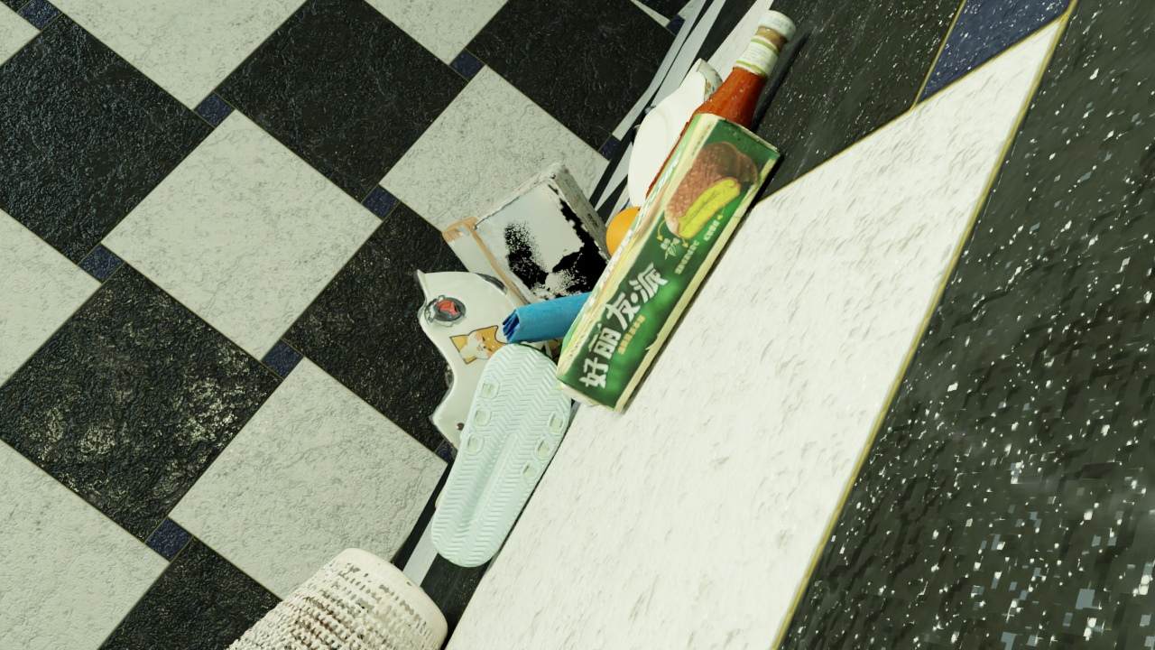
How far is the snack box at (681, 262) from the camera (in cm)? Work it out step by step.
Edges: (743, 127), (578, 399)
Actual span parallel to the image plane ≈ 26.1 cm
Apparent span = √((743 - 578)² + (399 - 127)²) = 318 px
Focal length ≈ 830 px
Distance from the camera = focal length × actual span / apparent span = 830 × 26.1 / 318 = 68.1 cm
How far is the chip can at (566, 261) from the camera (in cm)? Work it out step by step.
Edges: (584, 231), (552, 273)
Actual span parallel to the image plane ≈ 8.1 cm
Apparent span = √((584 - 552)² + (273 - 231)²) = 53 px
Distance from the camera = focal length × actual span / apparent span = 830 × 8.1 / 53 = 126.8 cm
